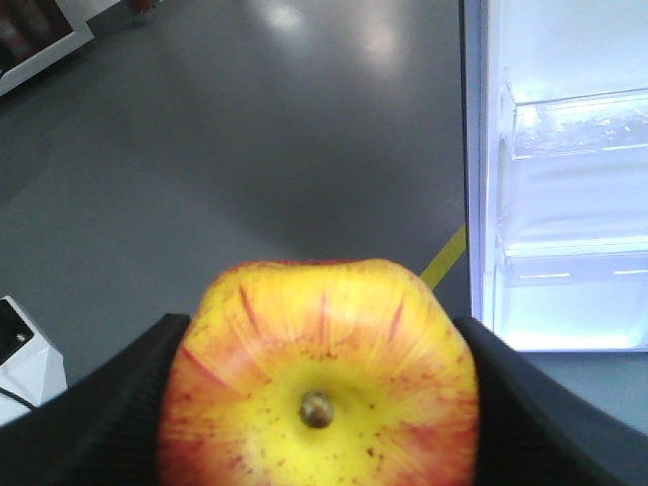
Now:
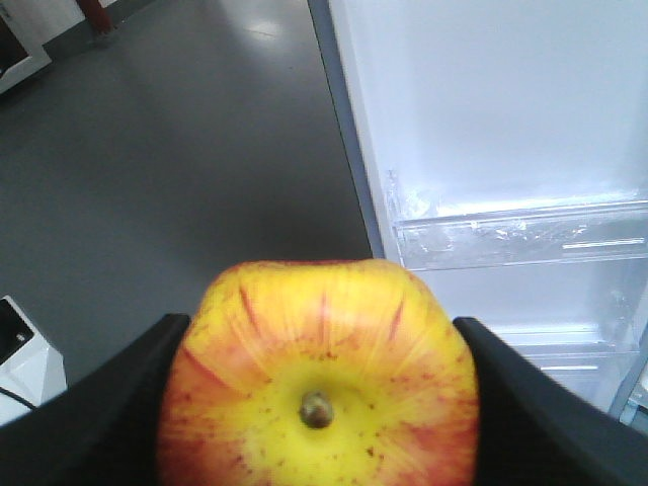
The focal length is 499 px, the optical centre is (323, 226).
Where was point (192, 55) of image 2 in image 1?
[231, 32]
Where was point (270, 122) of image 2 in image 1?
[312, 93]
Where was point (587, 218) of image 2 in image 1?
out of view
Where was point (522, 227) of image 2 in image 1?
[624, 114]
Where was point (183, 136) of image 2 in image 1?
[227, 106]
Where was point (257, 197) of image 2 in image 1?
[304, 161]
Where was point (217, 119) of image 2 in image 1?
[259, 91]
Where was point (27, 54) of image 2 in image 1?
[72, 29]
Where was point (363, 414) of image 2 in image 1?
moved
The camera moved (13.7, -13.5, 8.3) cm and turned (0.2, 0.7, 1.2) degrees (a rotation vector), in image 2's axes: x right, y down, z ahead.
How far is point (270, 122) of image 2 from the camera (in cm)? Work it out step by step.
Match in image 1: (312, 93)
Lens distortion: small
Without the rotation = (312, 93) rotated by (-0.2, -0.7, -1.2) degrees = (303, 95)
Parallax in x = 303 − 270 = 33 px
Pixels from centre = 303 − 323 = -20 px
Depth = (focal length × move right − pixels from centre × move ahead) ÷ parallax = (499 × 13.7 − (-20) × 8.3) ÷ 33 = (6836.3 − (-166)) ÷ 33 = 7002.3 ÷ 33 = 212.2 cm
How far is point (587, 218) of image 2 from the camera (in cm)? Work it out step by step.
Match in image 1: out of view, so can't triangulate
Estimated depth ≈ 48.7 cm
